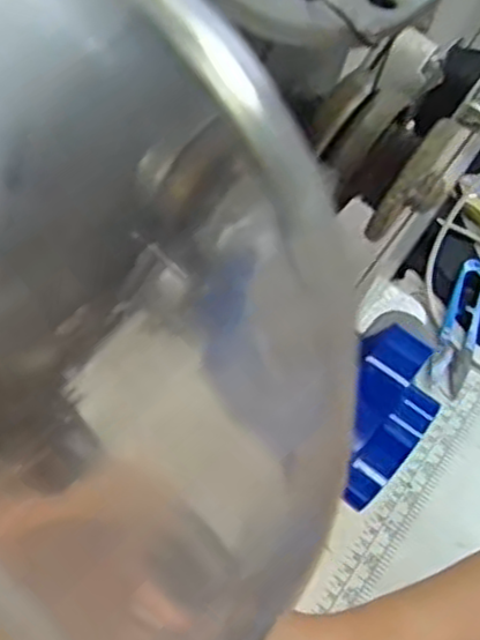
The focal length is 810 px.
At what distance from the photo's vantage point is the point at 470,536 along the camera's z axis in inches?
19.67

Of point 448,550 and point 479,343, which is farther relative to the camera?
point 479,343

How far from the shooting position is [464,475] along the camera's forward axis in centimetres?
52.7

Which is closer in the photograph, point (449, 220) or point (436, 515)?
point (436, 515)

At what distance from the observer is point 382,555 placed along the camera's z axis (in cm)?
48.7

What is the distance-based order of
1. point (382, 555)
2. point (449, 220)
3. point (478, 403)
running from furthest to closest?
point (449, 220) → point (478, 403) → point (382, 555)

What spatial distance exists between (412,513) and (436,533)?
0.018m

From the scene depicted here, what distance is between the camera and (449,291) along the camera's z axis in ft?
2.020

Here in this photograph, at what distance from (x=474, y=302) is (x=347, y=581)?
241 millimetres

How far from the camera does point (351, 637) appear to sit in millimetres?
257

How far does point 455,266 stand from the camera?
0.629 meters

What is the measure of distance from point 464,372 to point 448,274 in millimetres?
87

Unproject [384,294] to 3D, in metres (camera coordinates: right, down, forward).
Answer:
(0.108, -0.019, 0.617)

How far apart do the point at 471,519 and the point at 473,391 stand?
0.097 metres

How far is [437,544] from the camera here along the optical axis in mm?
495

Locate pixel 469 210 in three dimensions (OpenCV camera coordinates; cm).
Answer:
(18.1, -8.6, 66.1)

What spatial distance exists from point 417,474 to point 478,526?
0.157ft

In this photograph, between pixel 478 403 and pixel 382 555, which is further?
pixel 478 403

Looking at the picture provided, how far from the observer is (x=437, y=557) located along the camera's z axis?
0.491 m

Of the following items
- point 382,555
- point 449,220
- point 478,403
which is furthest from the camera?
point 449,220

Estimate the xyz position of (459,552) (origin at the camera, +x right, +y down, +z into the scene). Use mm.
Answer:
(133, 141, 494)

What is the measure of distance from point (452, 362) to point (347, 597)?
0.189 m

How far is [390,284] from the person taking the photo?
2.032 ft
